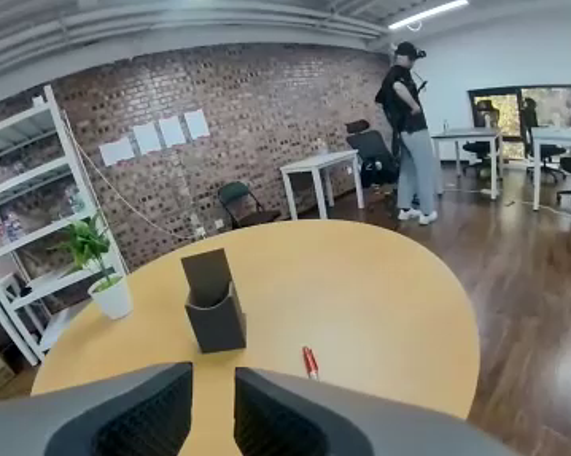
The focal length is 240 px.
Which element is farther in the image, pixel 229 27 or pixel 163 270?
pixel 229 27

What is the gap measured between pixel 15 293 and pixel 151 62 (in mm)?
2529

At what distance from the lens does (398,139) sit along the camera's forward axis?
7.463 feet

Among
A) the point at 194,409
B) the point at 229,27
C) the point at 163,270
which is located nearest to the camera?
the point at 194,409

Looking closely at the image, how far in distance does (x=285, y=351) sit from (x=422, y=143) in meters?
2.39

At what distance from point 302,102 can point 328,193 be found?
124.1cm

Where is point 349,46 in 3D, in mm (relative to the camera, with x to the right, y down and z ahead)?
(1144, -2878, 3500)

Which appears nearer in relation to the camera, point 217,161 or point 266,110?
point 217,161

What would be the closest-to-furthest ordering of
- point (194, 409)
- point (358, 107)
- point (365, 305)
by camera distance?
1. point (194, 409)
2. point (365, 305)
3. point (358, 107)

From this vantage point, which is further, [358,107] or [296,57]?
[358,107]

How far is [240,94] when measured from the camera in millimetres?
2500

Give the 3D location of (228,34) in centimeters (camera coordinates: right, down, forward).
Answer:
(-51.1, -218.7, 227.7)

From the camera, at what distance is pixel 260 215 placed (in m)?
2.41

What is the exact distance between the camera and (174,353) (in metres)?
0.36

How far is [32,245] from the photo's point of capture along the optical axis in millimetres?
1378

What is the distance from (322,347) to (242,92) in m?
2.80

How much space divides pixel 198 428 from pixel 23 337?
2.19m

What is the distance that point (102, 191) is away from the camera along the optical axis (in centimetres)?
174.4

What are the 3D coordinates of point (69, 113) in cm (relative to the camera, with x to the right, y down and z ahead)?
(-180.8, -108.6, 147.1)

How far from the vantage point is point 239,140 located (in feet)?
8.32

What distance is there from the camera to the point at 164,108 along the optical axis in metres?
2.00

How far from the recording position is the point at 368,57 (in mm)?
3934

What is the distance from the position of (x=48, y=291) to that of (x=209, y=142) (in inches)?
79.16
